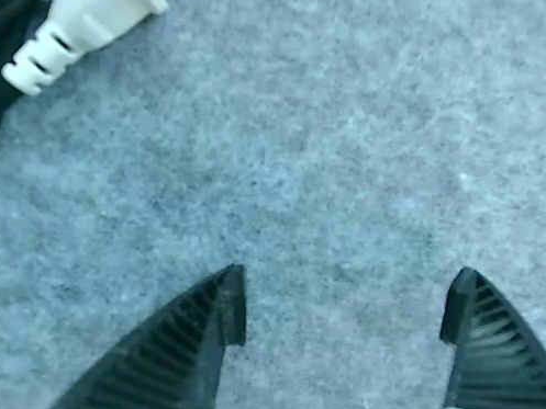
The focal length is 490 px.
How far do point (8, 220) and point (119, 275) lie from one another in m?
0.029

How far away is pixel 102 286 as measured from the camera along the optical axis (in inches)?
4.75

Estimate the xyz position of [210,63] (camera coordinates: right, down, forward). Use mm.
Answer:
(-15, -35, 120)

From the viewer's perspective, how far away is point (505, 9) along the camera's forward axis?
0.405ft

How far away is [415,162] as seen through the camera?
4.85 inches

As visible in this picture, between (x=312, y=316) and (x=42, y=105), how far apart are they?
0.082 meters

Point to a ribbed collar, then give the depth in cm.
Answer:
(39, 59), 10.5 cm

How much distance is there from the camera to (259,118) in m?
0.121

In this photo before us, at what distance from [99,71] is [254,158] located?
4.2cm

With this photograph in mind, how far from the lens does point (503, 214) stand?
0.125 meters

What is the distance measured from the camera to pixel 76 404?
0.082m

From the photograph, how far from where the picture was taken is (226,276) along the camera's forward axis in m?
0.112

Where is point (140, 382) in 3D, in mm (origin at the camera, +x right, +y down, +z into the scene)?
(-23, 31, 87)

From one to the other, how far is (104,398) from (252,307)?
0.149ft

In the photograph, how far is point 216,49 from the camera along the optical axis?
120 millimetres
